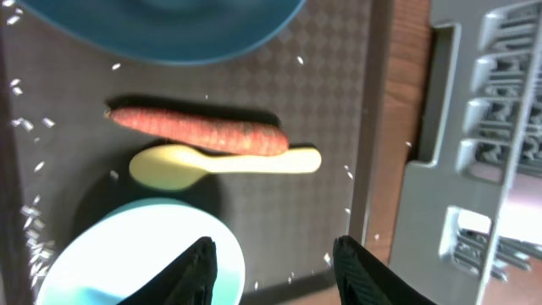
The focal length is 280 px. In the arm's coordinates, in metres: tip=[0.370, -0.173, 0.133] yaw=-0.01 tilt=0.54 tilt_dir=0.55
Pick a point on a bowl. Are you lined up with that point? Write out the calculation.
Bowl: pixel (130, 245)
Where the gripper would land: (194, 169)
Error right in the picture: about -0.047 m
Error up in the picture: about -0.053 m
Picture right, in the arm's axes = (cos(yaw), sin(yaw)) = (cos(-0.01), sin(-0.01)) = (1.000, -0.010)
Picture up, in the arm's axes = (-sin(yaw), cos(yaw)) = (0.010, 1.000)
Move = error right * picture right + error up * picture up = -0.047 * (1.000, -0.010) + (-0.053) * (0.010, 1.000) = (-0.048, -0.053) m
Target = tip + move = (0.370, -0.173) + (-0.048, -0.053) = (0.322, -0.226) m
Distance to move = sqrt((-0.048)^2 + (-0.053)^2) = 0.072 m
Lined up (within 0.02 m)? 0.072 >= 0.02, so no
